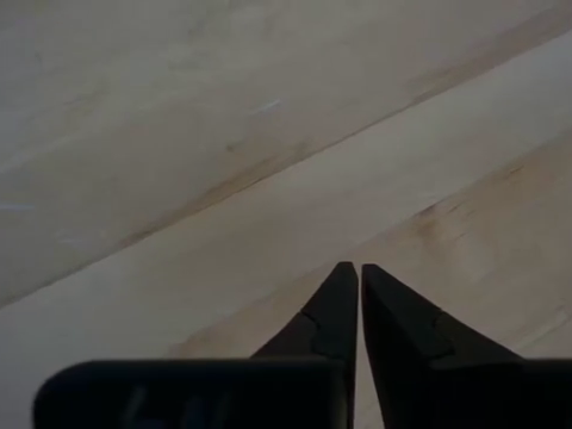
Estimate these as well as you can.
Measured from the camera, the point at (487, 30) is eighteen centimetres away.
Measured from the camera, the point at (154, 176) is seventeen centimetres away.
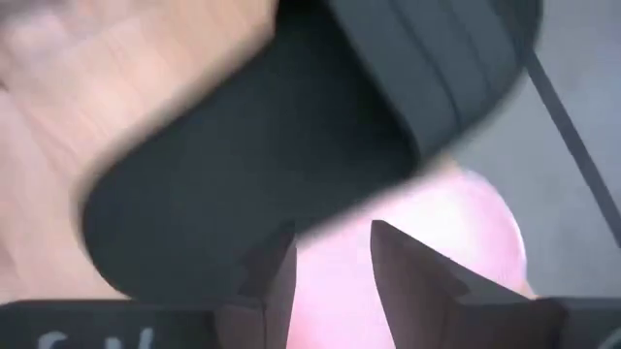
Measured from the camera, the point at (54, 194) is thirty centimetres away.
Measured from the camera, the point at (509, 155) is one hundred twenty-eight centimetres away.
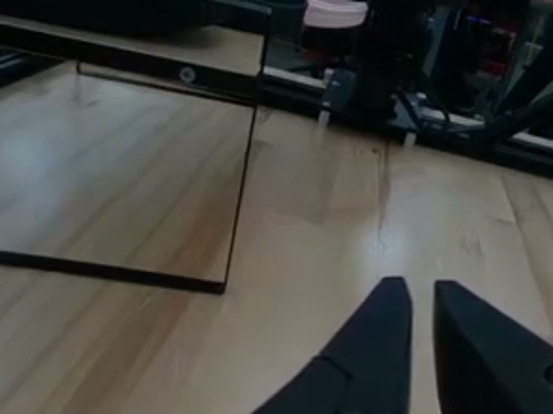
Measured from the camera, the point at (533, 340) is eight centimetres away.
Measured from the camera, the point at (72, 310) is thirty-six centimetres away.
